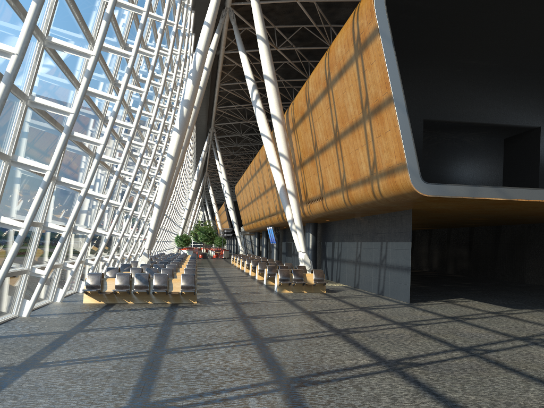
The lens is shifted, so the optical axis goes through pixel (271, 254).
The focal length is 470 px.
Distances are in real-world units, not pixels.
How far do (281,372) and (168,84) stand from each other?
70.4 feet

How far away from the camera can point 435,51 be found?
51.2ft

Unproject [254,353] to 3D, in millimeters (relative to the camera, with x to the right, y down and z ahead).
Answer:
(-298, 1642, 7832)

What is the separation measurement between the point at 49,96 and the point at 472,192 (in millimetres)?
9723

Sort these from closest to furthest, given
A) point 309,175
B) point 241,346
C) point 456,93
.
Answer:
point 241,346 → point 456,93 → point 309,175

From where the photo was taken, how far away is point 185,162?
1491 inches

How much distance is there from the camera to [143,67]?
1751 centimetres

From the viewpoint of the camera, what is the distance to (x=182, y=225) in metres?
53.4

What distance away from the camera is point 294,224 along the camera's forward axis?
23565 mm

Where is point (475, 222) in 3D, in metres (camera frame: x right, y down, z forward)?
(9.50, -1.52, 21.90)

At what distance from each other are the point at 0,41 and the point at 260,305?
9034 millimetres

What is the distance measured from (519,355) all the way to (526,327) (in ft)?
10.9

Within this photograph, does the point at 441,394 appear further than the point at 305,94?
No

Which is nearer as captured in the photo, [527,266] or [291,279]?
[291,279]

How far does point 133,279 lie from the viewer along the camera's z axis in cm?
1398

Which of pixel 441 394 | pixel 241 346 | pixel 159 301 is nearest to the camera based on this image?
pixel 441 394

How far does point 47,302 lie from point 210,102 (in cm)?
3198

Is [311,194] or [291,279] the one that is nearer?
[291,279]

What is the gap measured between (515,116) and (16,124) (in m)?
17.2

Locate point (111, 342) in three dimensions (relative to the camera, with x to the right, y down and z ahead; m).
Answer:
(-2.88, 1.57, 8.41)

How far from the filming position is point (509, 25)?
13.8m

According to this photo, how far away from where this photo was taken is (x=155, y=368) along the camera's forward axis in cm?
672

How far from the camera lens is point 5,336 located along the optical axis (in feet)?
28.8
